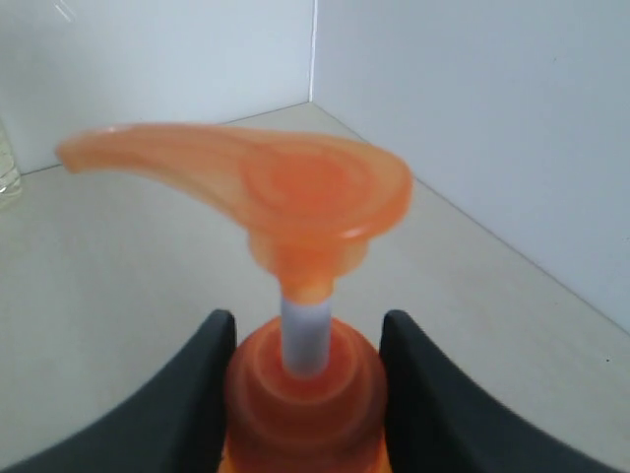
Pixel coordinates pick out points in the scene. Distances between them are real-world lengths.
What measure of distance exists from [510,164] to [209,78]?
15.14 inches

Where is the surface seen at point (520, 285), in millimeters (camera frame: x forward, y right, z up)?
(462, 196, -66)

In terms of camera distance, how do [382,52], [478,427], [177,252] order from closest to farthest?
1. [478,427]
2. [177,252]
3. [382,52]

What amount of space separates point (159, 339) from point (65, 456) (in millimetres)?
348

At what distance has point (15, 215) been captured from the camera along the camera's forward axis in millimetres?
512

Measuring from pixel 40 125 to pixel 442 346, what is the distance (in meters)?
0.486

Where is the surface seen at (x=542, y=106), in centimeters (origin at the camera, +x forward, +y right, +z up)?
(41.8, 19.6, 9.3)

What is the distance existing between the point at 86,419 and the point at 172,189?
278 millimetres

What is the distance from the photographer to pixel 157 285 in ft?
1.454

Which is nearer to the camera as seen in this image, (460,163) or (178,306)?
(178,306)

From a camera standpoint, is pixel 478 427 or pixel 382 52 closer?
pixel 478 427

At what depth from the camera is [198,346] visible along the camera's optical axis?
0.100 meters

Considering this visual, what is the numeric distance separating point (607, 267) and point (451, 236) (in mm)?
146

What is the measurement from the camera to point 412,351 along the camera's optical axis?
0.098 metres

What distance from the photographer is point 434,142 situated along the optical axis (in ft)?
1.786

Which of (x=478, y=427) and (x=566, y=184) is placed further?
(x=566, y=184)

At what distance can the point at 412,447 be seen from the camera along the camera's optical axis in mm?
91

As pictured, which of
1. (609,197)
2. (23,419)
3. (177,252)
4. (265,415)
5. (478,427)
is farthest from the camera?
(177,252)

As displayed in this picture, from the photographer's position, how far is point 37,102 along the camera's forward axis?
0.535m

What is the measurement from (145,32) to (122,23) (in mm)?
26

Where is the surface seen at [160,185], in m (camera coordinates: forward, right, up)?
(0.564, -0.177, 0.035)

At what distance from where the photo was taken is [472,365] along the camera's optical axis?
39.1 cm

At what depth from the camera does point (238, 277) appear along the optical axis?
1.490 feet
